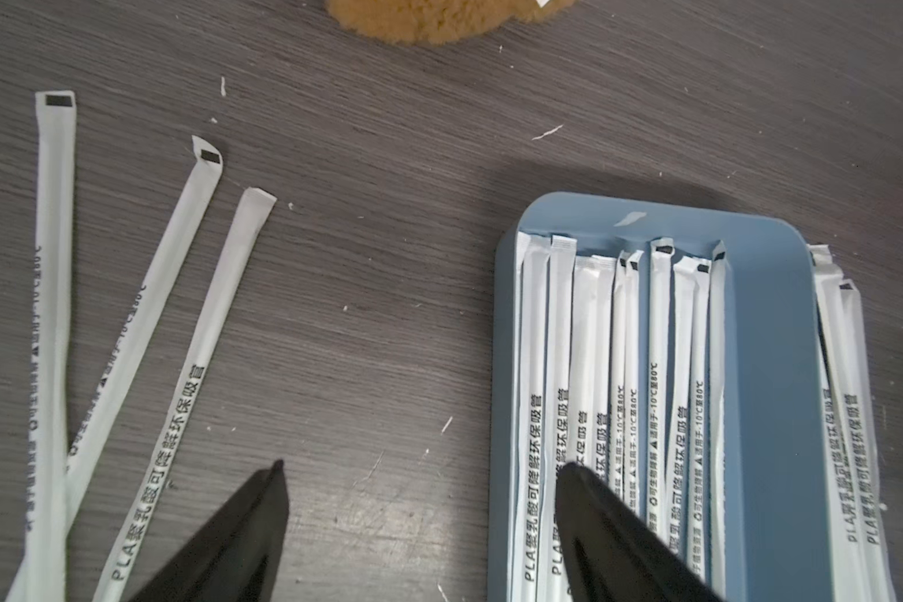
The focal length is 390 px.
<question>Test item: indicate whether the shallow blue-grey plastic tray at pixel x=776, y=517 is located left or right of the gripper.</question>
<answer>right</answer>
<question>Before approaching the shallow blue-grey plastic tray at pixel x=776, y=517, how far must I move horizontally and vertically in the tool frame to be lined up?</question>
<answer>0.212 meters to the right / 0.132 meters down</answer>
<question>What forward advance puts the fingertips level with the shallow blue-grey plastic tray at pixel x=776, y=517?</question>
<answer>0.078 meters</answer>
